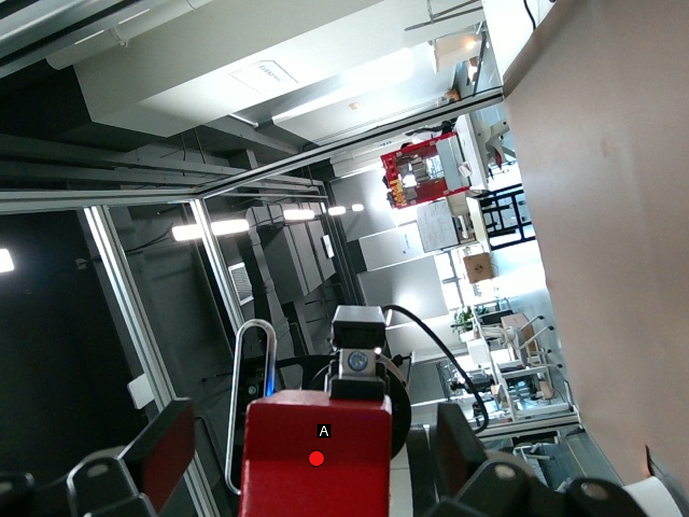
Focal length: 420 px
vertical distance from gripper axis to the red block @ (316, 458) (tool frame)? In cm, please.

down 2.1 centimeters

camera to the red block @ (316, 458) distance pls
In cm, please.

about 16.8 centimeters

